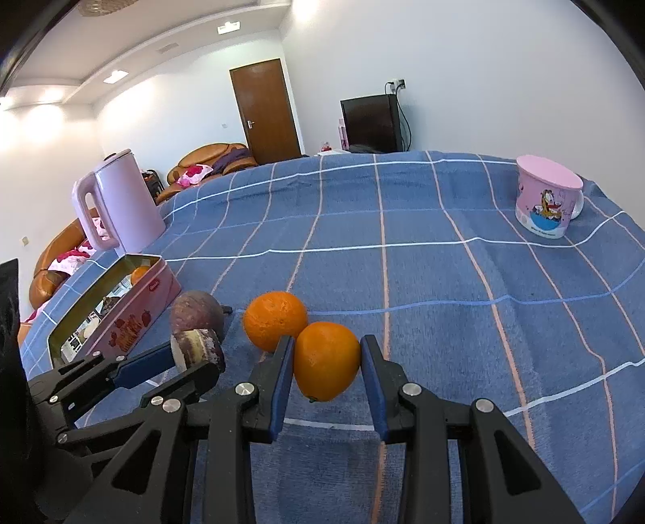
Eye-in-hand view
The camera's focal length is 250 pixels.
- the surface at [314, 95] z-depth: 259 centimetres
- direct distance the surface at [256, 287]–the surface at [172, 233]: 33 centimetres
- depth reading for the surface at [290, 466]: 11 centimetres
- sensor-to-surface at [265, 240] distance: 31 centimetres
